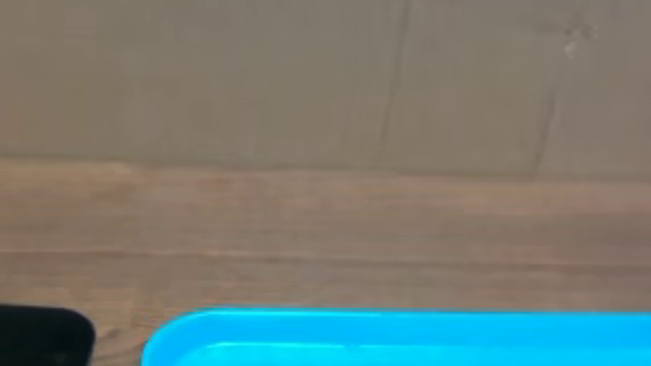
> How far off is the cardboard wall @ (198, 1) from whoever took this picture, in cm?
56.5 cm
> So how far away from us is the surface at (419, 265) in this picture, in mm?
494 mm
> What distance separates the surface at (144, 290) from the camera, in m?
0.417 m
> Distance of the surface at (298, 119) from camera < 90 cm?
yep
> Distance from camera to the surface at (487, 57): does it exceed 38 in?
nope
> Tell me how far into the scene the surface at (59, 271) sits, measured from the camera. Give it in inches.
16.7 in
